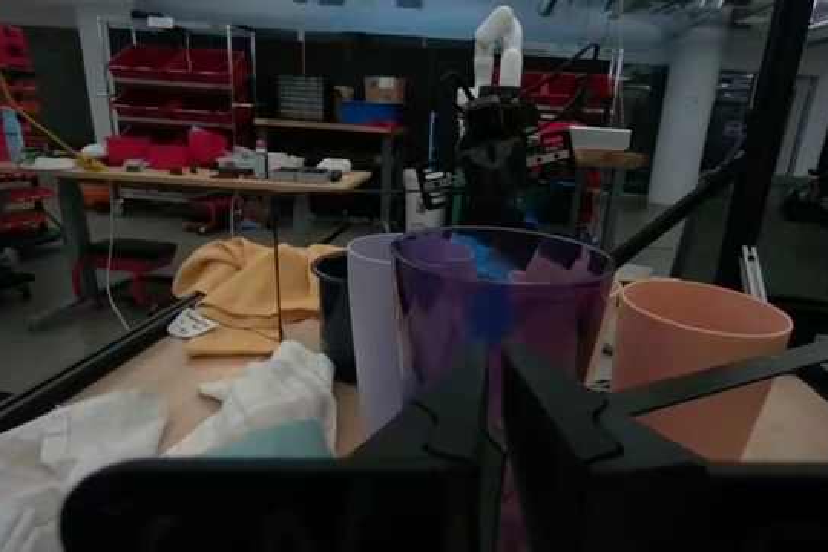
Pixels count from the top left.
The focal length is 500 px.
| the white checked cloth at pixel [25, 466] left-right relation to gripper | left |
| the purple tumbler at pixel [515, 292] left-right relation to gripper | right |
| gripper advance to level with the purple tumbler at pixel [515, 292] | 7.0 cm |
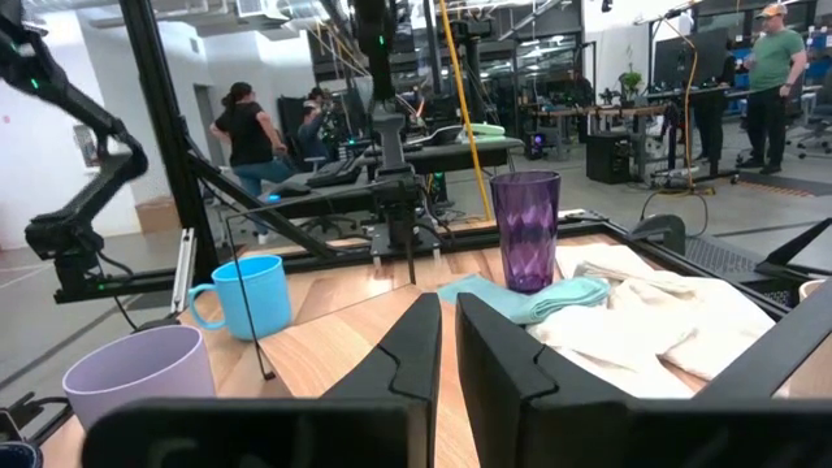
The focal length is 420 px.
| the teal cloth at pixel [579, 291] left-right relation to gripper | right |
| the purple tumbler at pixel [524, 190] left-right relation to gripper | right |
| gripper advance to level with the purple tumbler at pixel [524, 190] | 41.9 cm |
